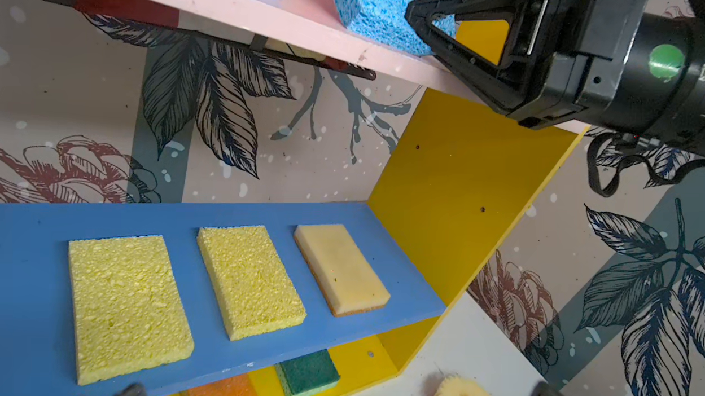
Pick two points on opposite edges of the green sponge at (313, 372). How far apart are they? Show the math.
True size ≈ 7.1 cm
Edges: (281, 384), (334, 366)
Size in the image = √((334 − 281)² + (384 − 366)²) = 56 px
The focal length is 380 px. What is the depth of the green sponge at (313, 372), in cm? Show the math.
Depth = focal length × true size ÷ size in the image = 380 × 7.1 ÷ 56 = 48.2 cm
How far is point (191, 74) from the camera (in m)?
0.558
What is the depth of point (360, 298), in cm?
41.1
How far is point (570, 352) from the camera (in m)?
0.733
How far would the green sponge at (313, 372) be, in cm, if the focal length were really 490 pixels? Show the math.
Depth = focal length × true size ÷ size in the image = 490 × 7.1 ÷ 56 = 62.1 cm
